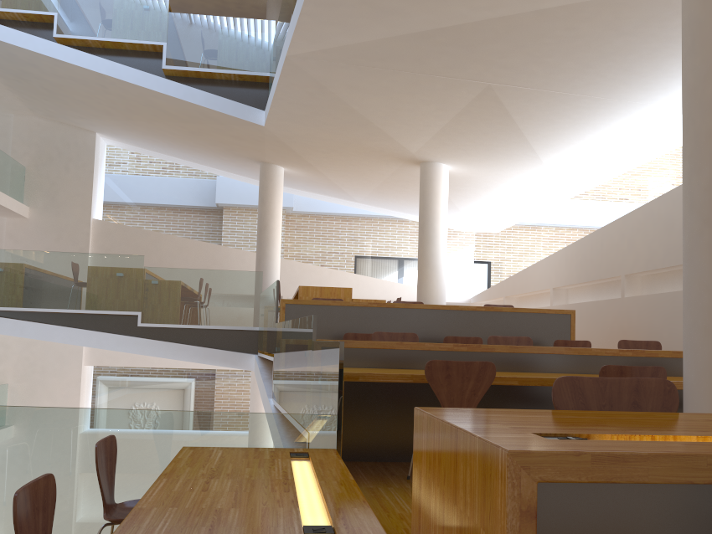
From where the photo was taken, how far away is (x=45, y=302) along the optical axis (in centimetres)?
987

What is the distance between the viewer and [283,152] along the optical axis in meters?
11.9

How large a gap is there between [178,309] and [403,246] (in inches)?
249

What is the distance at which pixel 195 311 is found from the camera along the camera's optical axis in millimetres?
10085

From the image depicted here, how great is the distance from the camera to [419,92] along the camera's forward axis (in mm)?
7938

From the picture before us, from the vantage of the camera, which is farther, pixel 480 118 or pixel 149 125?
pixel 149 125

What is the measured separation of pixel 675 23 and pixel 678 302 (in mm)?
2858

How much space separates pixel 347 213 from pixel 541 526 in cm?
1418

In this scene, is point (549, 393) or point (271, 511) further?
point (549, 393)

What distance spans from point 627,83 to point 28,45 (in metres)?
7.80

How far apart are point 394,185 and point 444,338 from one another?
242 inches

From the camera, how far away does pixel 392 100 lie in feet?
27.2

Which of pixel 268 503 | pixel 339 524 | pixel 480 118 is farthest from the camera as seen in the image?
pixel 480 118

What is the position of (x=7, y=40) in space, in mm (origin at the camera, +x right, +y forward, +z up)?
(-4740, 10168, 3077)

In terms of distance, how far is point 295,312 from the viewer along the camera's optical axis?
7706mm

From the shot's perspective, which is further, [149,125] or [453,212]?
[453,212]

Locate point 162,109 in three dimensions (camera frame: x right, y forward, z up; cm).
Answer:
(-290, 1118, 236)

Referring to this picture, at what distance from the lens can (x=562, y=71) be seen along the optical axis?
22.8 ft

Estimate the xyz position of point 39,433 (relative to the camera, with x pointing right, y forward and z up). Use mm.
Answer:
(-1584, 3707, -837)

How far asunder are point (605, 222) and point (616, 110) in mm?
1981

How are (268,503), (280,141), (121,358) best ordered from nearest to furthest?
(268,503) < (280,141) < (121,358)

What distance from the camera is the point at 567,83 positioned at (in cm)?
722

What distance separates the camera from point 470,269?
608 inches
